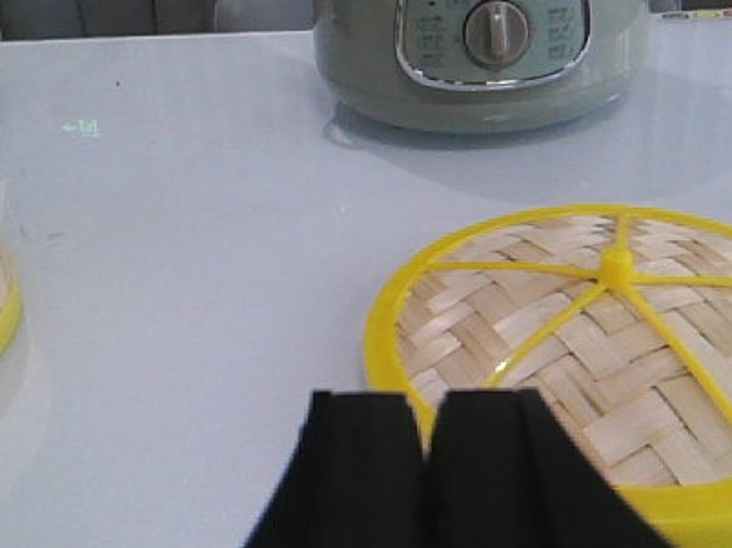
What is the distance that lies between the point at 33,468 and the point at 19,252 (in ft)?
0.624

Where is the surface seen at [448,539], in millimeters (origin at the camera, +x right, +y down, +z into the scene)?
(8, 26, 89)

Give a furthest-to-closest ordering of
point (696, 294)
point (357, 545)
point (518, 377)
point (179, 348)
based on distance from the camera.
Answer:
point (179, 348), point (696, 294), point (518, 377), point (357, 545)

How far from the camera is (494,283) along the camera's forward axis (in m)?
0.400

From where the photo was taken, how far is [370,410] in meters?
0.111

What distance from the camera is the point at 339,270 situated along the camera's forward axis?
0.483m

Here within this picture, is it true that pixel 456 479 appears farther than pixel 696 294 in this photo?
No

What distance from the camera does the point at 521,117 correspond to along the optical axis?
575 mm

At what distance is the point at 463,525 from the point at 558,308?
0.949 ft

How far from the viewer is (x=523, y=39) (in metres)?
0.536

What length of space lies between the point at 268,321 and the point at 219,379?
0.154ft

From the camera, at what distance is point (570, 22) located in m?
0.542

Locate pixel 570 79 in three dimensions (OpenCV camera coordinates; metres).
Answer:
(0.132, -0.125, 0.564)

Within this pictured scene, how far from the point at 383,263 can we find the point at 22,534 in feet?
0.719

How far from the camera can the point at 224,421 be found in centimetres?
38.7

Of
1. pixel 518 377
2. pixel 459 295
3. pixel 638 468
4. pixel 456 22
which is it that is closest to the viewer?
pixel 638 468

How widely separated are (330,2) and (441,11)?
0.305 ft

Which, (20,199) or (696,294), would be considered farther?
(20,199)

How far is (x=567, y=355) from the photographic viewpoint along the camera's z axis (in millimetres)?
349

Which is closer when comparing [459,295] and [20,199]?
[459,295]

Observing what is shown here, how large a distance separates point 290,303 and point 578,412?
17.8cm

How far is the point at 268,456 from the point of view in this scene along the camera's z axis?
36.7 centimetres

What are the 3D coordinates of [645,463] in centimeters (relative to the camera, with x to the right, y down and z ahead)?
(9.7, 6.6, 31.3)
